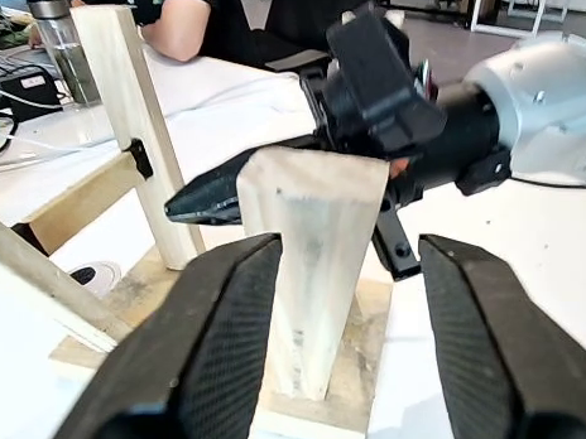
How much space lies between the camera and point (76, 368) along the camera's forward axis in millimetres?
307

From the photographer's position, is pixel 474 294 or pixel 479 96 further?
pixel 479 96

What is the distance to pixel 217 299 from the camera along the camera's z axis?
6.8cm

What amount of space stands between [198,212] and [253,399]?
0.424ft

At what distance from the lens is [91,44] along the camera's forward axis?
0.24 meters

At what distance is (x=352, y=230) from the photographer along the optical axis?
0.467 feet

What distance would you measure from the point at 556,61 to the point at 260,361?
0.19m

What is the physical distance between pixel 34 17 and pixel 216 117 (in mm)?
317

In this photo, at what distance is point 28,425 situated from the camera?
286 millimetres

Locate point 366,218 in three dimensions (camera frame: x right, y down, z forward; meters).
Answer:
(0.027, 0.000, 0.139)

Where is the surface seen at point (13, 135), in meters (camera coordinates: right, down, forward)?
(-0.445, -0.136, 0.684)

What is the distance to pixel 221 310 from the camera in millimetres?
66

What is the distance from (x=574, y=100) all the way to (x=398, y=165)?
90mm

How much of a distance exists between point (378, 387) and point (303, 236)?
0.589ft

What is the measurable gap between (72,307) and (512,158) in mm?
244

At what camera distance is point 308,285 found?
16.6 centimetres

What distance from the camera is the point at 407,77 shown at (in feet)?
0.45

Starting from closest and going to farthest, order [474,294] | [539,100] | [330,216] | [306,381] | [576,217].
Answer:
[474,294] → [330,216] → [539,100] → [306,381] → [576,217]

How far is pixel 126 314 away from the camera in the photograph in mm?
309

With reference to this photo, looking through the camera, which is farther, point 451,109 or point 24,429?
point 24,429

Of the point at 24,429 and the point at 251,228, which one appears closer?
the point at 251,228

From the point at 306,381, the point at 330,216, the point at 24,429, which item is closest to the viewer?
the point at 330,216

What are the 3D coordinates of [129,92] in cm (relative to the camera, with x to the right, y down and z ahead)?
(-9.9, -7.8, 25.3)
